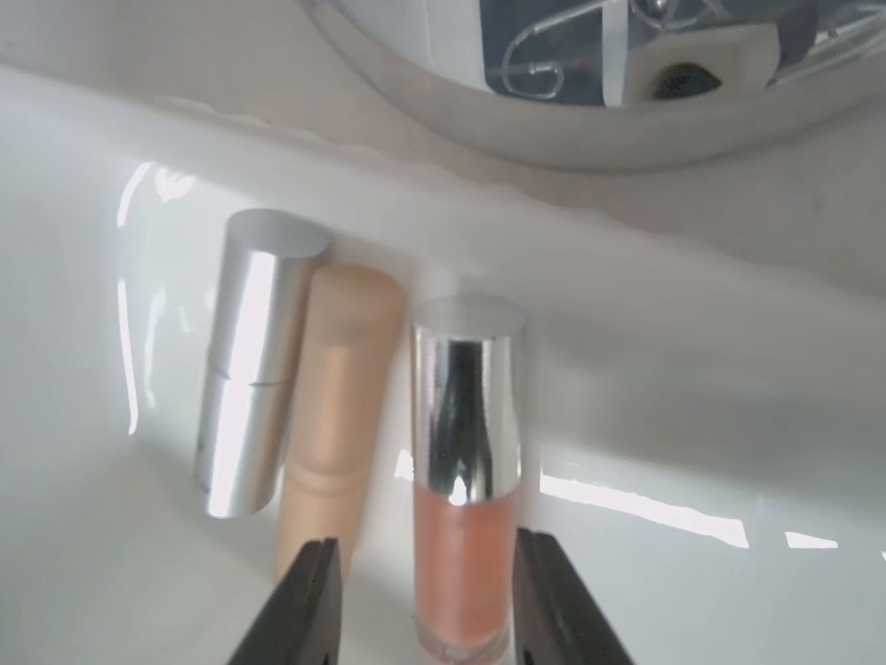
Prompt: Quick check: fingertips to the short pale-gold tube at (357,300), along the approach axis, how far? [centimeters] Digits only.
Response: 3.8

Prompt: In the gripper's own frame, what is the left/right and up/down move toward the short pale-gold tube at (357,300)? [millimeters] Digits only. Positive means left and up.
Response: [13, 28]

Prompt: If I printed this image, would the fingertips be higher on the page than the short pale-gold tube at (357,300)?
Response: no

